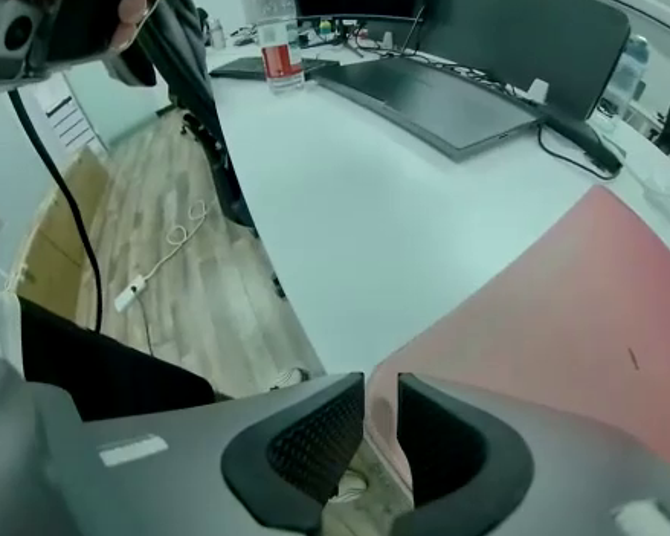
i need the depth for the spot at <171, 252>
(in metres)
About 1.250 m from the camera.
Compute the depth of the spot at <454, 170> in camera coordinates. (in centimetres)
20.1 cm from the camera.
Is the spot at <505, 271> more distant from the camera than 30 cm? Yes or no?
no
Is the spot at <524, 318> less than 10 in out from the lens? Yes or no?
yes
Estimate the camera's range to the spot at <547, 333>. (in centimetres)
The spot at <547, 333> sits about 11.3 cm away.
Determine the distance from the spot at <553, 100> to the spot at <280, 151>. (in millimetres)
That's roughly 526 mm.
